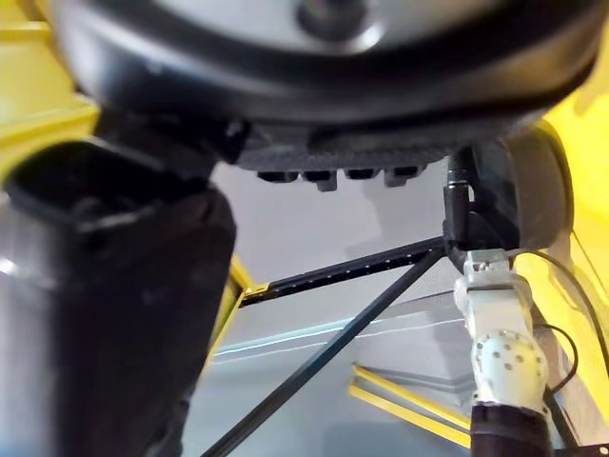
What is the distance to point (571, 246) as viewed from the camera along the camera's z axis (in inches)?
11.51

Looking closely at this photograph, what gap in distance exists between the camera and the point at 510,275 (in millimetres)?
339

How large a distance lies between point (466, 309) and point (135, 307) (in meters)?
0.376

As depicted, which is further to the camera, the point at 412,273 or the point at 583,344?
the point at 412,273

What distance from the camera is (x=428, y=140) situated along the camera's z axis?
6.2 cm

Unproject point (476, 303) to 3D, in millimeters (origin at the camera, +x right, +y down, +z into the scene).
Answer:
(192, 81, 336)

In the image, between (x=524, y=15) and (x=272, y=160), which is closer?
(x=524, y=15)

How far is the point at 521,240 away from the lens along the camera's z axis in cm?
30.6

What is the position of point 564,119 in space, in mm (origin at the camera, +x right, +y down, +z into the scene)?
(218, -99, 245)

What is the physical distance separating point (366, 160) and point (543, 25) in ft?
0.128

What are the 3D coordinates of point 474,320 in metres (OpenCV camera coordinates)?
(0.185, 0.098, 0.328)

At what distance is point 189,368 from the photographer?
6.1 cm

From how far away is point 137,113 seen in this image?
5.2cm

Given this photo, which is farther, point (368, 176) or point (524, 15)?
point (368, 176)

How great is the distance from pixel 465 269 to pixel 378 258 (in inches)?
15.42

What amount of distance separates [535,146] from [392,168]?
0.907ft

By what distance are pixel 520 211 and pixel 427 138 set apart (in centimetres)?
29.8

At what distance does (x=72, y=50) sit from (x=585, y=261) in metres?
0.384

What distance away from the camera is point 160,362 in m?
0.054

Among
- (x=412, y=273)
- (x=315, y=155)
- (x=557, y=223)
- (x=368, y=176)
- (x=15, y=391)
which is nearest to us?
(x=15, y=391)

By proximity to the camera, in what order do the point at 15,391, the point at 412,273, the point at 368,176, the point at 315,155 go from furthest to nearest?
the point at 412,273, the point at 368,176, the point at 315,155, the point at 15,391

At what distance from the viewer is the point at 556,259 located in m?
0.331

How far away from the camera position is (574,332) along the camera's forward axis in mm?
330
